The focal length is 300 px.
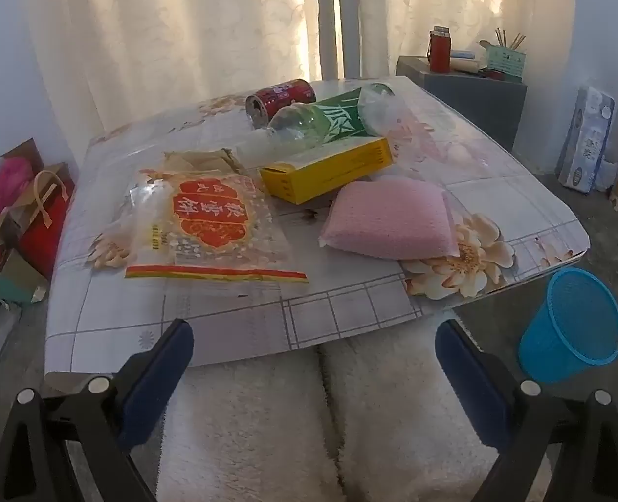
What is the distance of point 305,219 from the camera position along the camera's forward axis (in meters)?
0.29

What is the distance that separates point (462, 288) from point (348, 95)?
0.28 metres

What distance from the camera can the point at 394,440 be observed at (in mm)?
163

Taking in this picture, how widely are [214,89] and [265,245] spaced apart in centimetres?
108.6

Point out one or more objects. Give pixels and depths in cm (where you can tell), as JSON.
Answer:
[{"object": "yellow box", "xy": [325, 169], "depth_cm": 26.6}, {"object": "red can", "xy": [281, 98], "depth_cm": 39.5}, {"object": "red label", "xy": [208, 226], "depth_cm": 22.1}, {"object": "red bag", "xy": [37, 221]}, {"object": "pink packet", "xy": [389, 218], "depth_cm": 23.5}, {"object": "green label", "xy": [325, 123], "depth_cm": 32.7}]

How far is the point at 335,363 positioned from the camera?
0.20 metres

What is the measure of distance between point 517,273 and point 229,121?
1.589ft

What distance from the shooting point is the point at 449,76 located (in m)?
0.89

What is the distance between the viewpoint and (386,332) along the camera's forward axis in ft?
0.69

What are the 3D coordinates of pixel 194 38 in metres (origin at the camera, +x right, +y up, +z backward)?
(-0.443, 0.811, -0.877)

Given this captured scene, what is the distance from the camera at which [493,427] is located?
5.8 centimetres

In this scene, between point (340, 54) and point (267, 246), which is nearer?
point (267, 246)

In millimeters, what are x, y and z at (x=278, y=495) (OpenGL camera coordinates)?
(-20, -161, -148)

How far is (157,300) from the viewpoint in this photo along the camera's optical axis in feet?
0.76

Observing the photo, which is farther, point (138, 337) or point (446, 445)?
point (138, 337)

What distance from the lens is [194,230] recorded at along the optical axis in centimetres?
21.2

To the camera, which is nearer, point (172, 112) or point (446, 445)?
point (446, 445)

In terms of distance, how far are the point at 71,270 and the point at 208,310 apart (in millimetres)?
200
